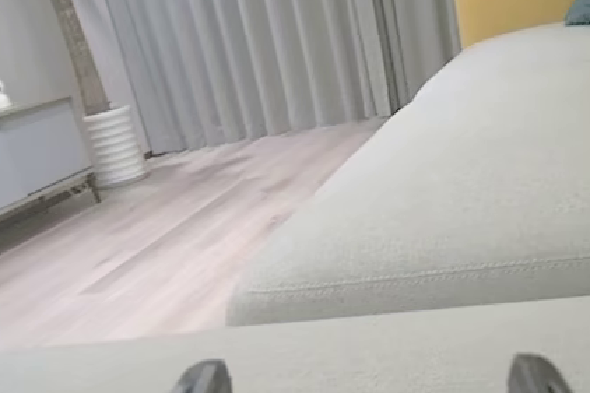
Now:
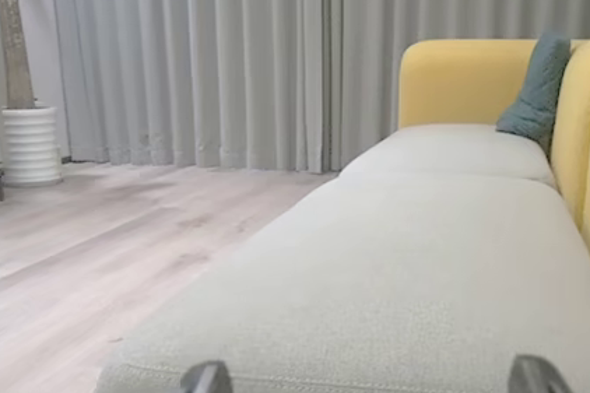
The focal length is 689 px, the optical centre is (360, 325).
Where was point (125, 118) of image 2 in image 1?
[193, 102]
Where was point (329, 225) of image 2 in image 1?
[413, 139]
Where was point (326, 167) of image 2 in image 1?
[395, 106]
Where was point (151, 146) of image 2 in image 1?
[223, 125]
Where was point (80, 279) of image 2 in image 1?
[184, 255]
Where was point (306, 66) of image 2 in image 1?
[358, 9]
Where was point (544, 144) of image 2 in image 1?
out of view
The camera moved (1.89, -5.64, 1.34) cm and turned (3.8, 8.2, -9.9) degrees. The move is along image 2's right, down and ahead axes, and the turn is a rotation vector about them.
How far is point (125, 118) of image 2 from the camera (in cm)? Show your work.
In image 1: (193, 102)
Lens distortion: small
With the camera's turn undone = (193, 102) rotated by (-3.8, -8.2, 9.9) degrees = (128, 109)
Disparity in y = 109 − 118 = -9 px, too small to triangulate
Depth ≈ 403.6 cm
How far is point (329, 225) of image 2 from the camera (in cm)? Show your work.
In image 1: (413, 139)
Lens distortion: small
With the camera's turn undone = (413, 139) rotated by (-3.8, -8.2, 9.9) degrees = (341, 191)
Disparity in y = 191 − 225 = -34 px
Pixels from centre = 191 − 325 = -134 px
Depth = (focal length × move down − pixels from centre × move ahead) ÷ disparity = (689 × (-5.64) − (-134) × 1.34) ÷ (-34) = (-3885.96 − (-179.56)) ÷ (-34) = -3706.4 ÷ (-34) = 109.0 cm
